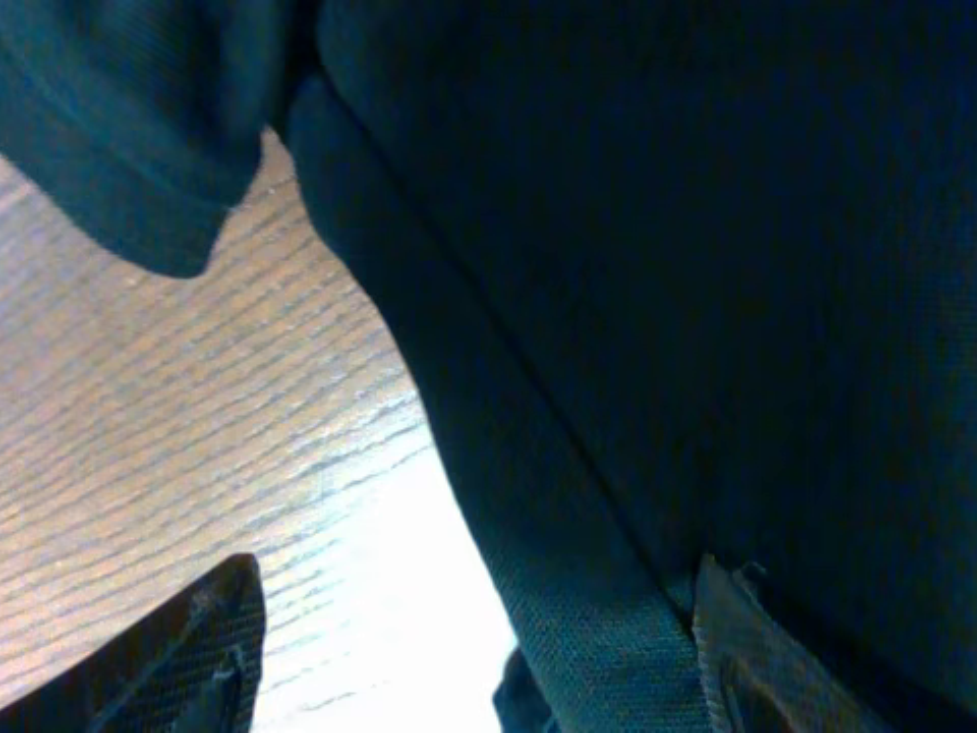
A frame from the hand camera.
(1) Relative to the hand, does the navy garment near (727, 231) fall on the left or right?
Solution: Right.
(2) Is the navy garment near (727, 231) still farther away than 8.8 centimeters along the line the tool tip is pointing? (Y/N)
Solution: N.
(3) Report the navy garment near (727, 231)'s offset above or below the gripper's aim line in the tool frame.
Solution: 4.4 centimeters up.
